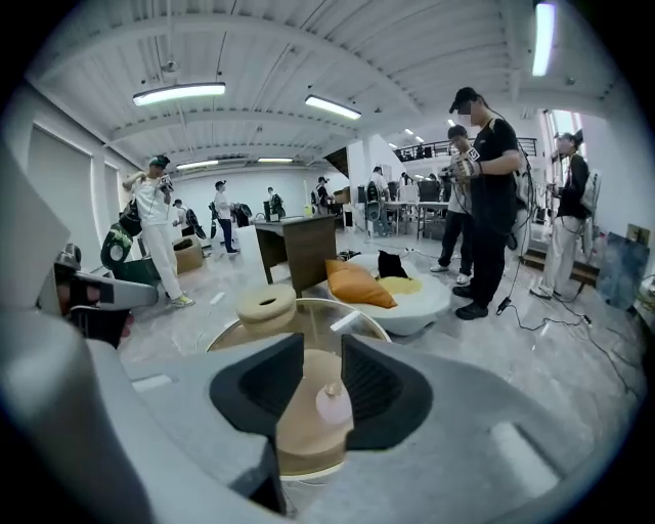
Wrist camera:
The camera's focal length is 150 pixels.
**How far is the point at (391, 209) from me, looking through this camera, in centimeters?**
341.9 cm.

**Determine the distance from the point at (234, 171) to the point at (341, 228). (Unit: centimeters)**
412.6 cm.

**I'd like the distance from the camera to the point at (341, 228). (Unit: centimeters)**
500.3 cm.

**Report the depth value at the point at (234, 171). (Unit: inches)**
173.2 in.

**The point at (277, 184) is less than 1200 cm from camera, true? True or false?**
True.

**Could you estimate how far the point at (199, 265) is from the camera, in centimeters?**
274.5 cm.

